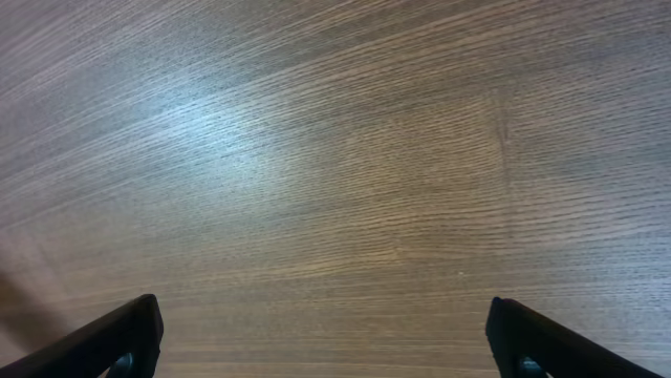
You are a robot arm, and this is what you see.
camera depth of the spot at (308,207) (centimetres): 24.8
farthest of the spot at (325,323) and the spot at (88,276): spot at (88,276)
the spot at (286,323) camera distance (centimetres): 28.8
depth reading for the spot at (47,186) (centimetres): 32.0
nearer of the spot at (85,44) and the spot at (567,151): spot at (567,151)
